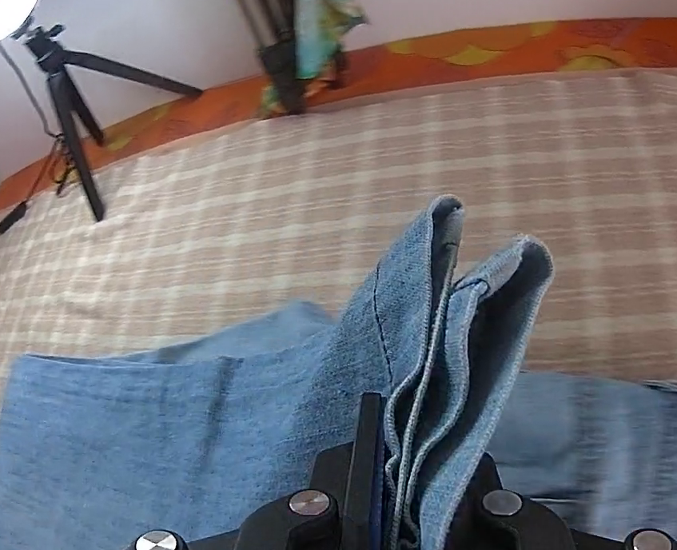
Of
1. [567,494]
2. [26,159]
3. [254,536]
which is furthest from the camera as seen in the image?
[26,159]

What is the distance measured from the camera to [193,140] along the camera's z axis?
439 mm

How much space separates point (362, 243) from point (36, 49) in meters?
0.359

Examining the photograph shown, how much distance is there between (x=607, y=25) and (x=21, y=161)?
2.572 ft

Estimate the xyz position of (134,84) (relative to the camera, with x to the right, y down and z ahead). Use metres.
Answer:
(-0.229, -0.207, 0.485)

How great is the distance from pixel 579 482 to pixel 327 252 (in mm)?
203

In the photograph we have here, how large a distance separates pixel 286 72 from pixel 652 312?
11.81 inches

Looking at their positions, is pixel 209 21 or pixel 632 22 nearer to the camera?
pixel 632 22

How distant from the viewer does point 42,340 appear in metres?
0.396

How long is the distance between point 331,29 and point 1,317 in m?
0.448

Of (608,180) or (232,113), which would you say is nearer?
(608,180)

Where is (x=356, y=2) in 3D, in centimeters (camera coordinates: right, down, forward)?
(1.0, -22.8, 37.0)

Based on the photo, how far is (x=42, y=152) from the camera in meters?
0.623

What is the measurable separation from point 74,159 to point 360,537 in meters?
0.453

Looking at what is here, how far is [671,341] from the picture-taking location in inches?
8.07

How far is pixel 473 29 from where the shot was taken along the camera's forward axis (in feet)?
1.225

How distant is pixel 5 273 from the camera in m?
0.495

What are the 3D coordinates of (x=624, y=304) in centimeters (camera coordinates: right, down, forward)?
(14.7, 1.6, 22.4)

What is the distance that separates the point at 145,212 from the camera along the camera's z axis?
414 mm

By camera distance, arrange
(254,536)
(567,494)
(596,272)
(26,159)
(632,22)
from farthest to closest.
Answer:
(26,159) > (632,22) > (596,272) > (567,494) > (254,536)

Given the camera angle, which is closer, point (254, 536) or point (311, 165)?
point (254, 536)

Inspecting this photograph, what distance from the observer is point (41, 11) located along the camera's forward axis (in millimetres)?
396

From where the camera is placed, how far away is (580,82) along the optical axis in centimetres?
30.4
